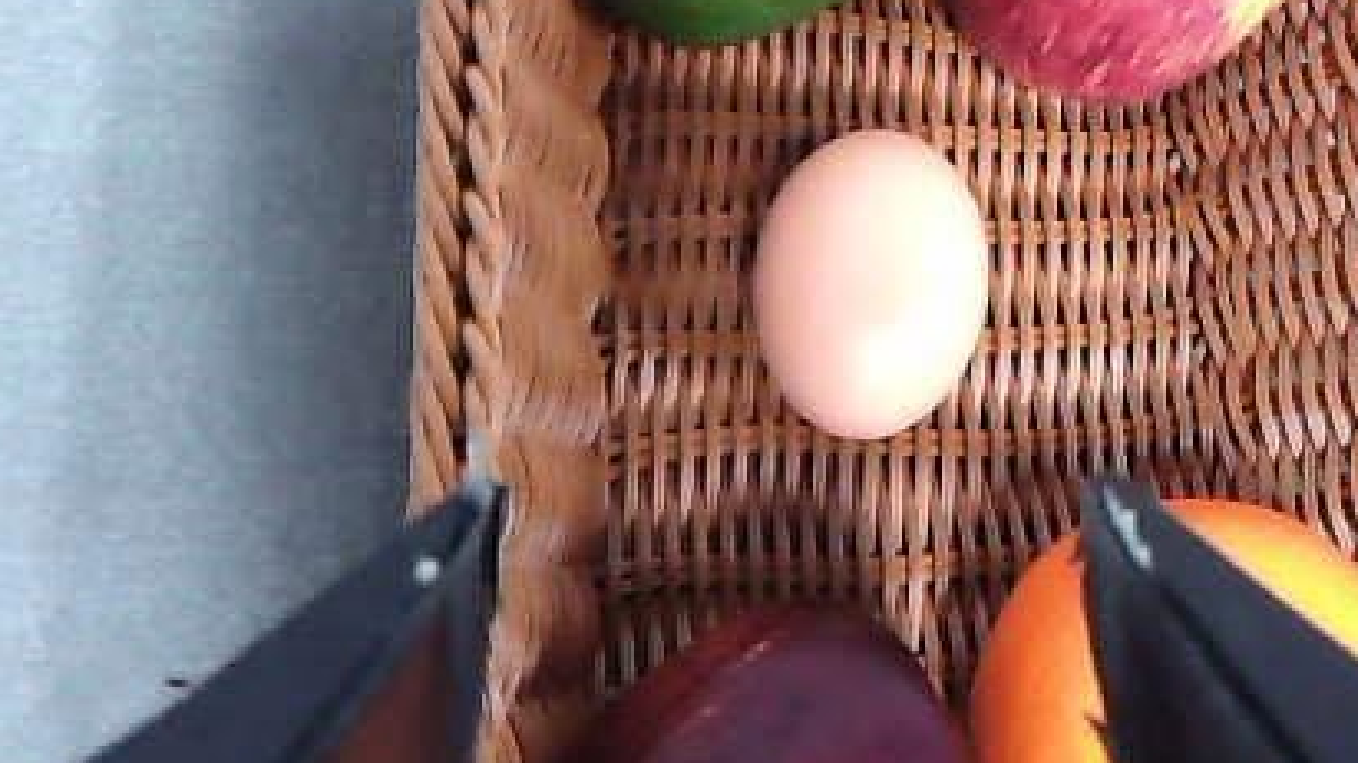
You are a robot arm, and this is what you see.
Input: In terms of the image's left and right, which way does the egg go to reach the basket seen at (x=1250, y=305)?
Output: Right
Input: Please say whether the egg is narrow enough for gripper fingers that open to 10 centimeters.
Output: Yep
